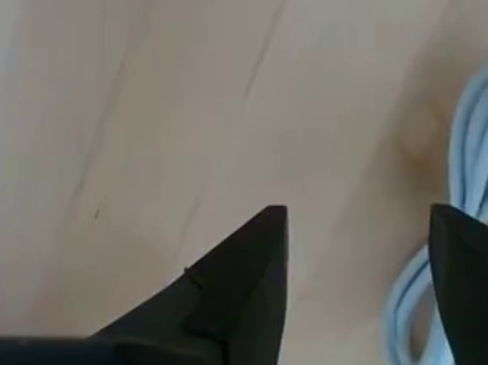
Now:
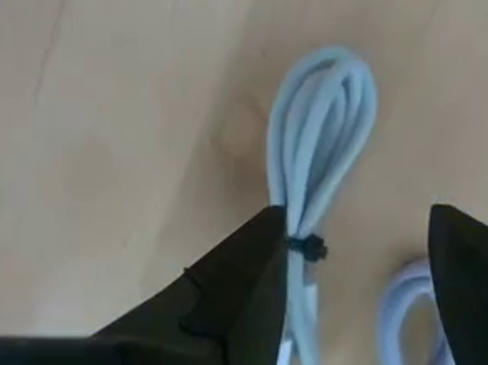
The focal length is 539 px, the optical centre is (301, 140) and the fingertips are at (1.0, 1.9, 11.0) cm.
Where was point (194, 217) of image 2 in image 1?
[372, 207]
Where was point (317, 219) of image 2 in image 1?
out of view
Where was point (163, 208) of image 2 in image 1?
[345, 196]
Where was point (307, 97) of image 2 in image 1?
out of view
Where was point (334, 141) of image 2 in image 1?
out of view
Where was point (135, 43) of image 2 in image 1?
[332, 53]
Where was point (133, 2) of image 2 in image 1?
[335, 17]
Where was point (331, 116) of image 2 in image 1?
out of view
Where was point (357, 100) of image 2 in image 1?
out of view
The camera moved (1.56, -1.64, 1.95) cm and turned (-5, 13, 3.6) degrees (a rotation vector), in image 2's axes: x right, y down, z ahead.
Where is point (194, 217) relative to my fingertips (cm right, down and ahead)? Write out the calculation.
In image 1: (372, 207)
Lens distortion: small
Without the rotation = (372, 207) rotated by (5, -13, -3.6) degrees = (252, 159)
Disparity in x = 252 − 194 = 58 px
Pixels from centre = 252 − 301 = -49 px
Depth = (focal length × move right − pixels from centre × move ahead) / disparity = (539 × 1.56 − (-49) × 1.95) / 58 = (840.84 − (-95.55)) / 58 = 936.39 / 58 = 16.1 cm
Right of the camera = (x − centre x) × depth / focal length = (194 − 301) × 16.1 / 539 = -3.2 cm
Down from the camera = (y − centre y) × depth / focal length = (217 − 140) × 16.1 / 539 = 2.3 cm
From the fingertips = (right, down, depth) − fingertips = (-3.2, 2.3, 16.1) − (1.0, 1.9, 11.0) = (-4.2, 0.4, 5.1) cm
Is that point where the fingertips would close? no
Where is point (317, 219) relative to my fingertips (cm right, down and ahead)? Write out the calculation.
In image 1: out of view, so can't triangulate
Estimated depth ≈ 15.1 cm
Right of the camera = (x − centre x) × depth / focal length = (317 − 301) × 15.1 / 539 = 0.4 cm
Down from the camera = (y − centre y) × depth / focal length = (219 − 140) × 15.1 / 539 = 2.2 cm
From the fingertips = (right, down, depth) − fingertips = (0.4, 2.2, 15.1) − (1.0, 1.9, 11.0) = (-0.6, 0.3, 4.1) cm
Is that point where the fingertips would close? no
